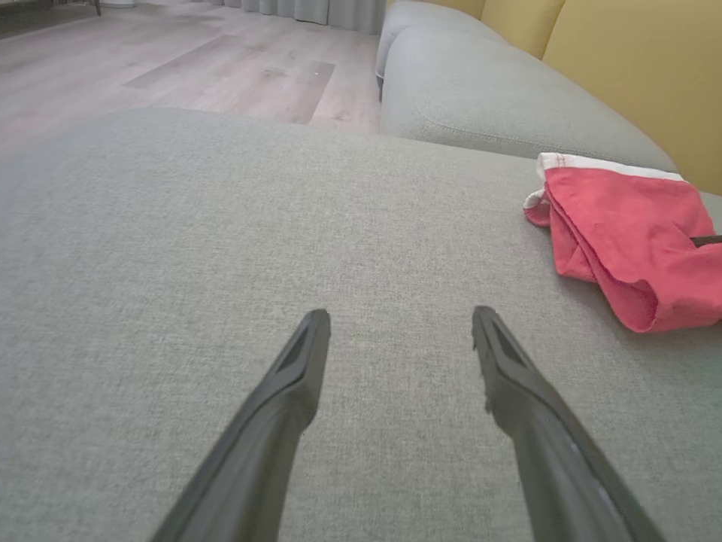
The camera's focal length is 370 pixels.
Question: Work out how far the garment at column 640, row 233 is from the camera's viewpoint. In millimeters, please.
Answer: The camera is 221 millimeters from the garment at column 640, row 233.

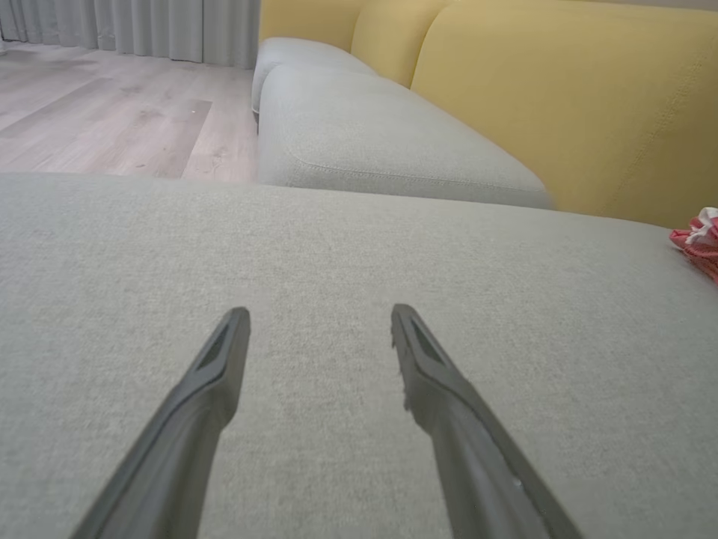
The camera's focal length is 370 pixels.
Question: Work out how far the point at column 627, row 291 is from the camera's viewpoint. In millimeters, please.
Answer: The camera is 355 millimeters from the point at column 627, row 291.

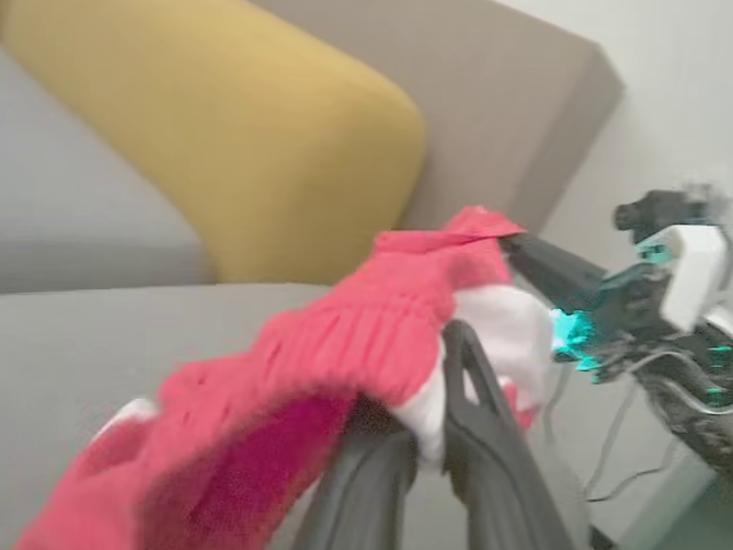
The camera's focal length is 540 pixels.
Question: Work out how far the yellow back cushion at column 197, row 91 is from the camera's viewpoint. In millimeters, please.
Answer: The camera is 972 millimeters from the yellow back cushion at column 197, row 91.

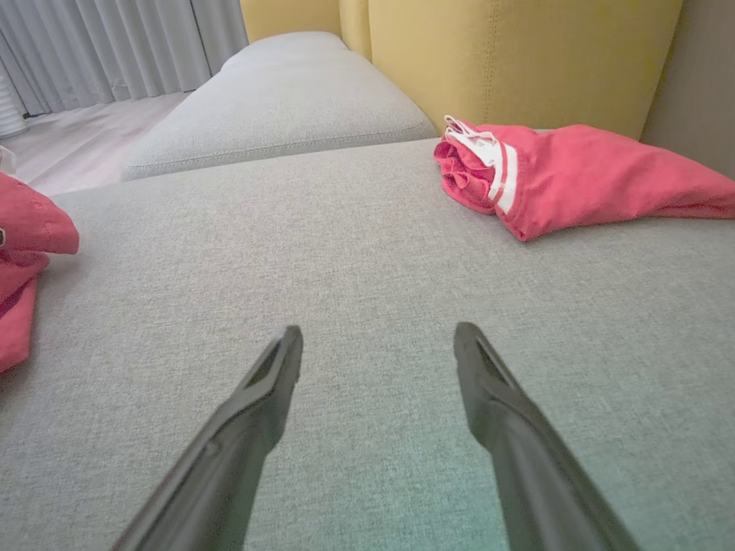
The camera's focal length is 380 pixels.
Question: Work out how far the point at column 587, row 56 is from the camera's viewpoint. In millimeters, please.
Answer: The camera is 541 millimeters from the point at column 587, row 56.

